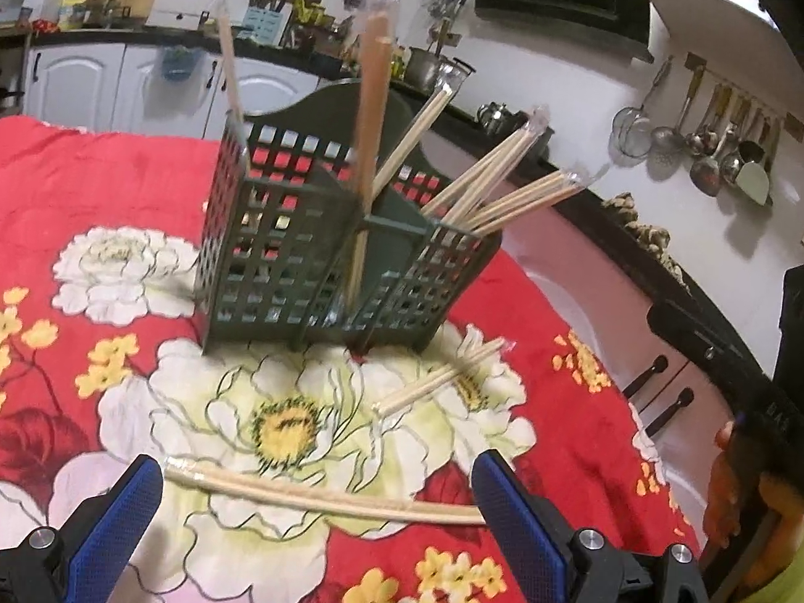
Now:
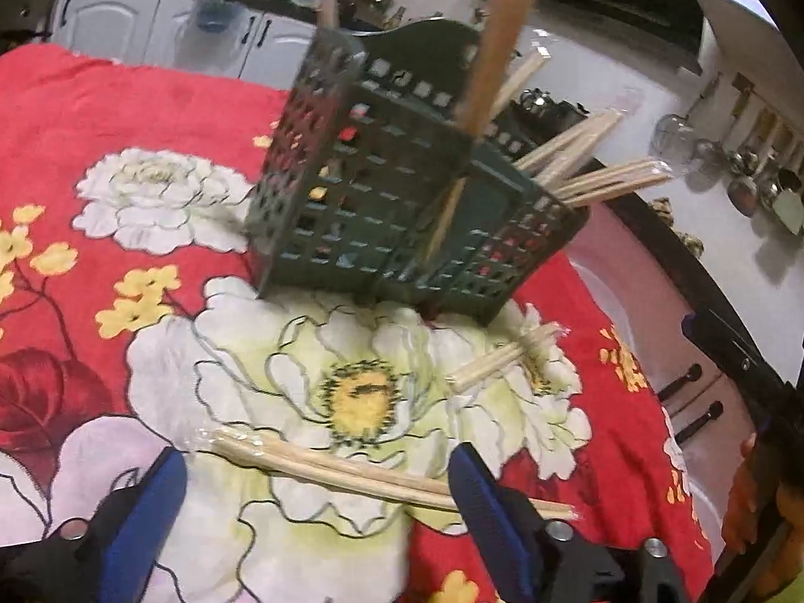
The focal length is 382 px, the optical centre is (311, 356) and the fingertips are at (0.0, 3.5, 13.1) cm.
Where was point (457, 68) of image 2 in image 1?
[350, 131]
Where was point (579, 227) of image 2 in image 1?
[494, 252]
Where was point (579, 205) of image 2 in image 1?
[490, 231]
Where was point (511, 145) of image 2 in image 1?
[429, 182]
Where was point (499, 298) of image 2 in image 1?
[429, 326]
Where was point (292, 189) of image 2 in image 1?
[215, 264]
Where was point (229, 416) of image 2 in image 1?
[176, 450]
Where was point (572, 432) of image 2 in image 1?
[512, 441]
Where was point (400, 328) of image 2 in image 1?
[326, 367]
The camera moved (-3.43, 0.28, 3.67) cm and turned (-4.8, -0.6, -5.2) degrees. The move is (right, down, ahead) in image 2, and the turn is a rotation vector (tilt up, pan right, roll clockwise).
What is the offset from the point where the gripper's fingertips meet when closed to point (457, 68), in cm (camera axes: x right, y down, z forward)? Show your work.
In image 1: (350, 131)
Lens distortion: too large to triangulate
Depth ~ 15.8 cm
Right of the camera ~ 8.3 cm
Down from the camera ~ -16.3 cm
Offset = (right, down, depth) - fingertips = (8.3, -16.3, 15.8) - (0.0, 3.5, 13.1) = (8.3, -19.8, 2.7) cm
Would the fingertips close on that exact spot? no
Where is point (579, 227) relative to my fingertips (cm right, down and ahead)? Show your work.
In image 1: (494, 252)
Lens distortion: too large to triangulate
Depth ~ 18.2 cm
Right of the camera ~ 16.5 cm
Down from the camera ~ -7.9 cm
Offset = (right, down, depth) - fingertips = (16.5, -7.9, 18.2) - (0.0, 3.5, 13.1) = (16.5, -11.4, 5.1) cm
Would the fingertips close on that exact spot? no
